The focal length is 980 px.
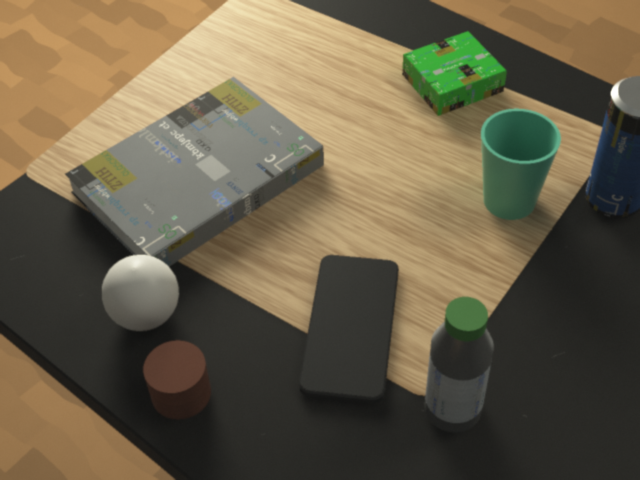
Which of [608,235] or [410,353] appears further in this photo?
[608,235]

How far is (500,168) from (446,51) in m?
0.22

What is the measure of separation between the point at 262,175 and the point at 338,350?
0.658 feet

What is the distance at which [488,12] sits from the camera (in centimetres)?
244.8

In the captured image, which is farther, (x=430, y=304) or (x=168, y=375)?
(x=430, y=304)

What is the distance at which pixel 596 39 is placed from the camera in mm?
2368

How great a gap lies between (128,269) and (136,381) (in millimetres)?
94

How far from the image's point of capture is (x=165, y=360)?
0.78m

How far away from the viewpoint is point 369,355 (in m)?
0.82

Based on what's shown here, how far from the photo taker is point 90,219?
3.078 ft

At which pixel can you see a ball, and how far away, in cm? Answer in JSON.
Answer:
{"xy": [140, 292], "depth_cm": 80.7}

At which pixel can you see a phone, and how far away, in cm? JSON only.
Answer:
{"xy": [350, 329], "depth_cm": 83.7}

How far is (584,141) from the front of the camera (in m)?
0.99

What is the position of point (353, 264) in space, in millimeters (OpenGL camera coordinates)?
(30, -22, -882)

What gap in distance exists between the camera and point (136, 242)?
0.88m

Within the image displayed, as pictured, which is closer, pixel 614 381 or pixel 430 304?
pixel 614 381

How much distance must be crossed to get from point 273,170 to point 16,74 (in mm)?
1598

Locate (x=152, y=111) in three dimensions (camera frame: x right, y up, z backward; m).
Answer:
(-0.176, 0.135, -1.033)

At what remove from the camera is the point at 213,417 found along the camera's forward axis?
31.31 inches
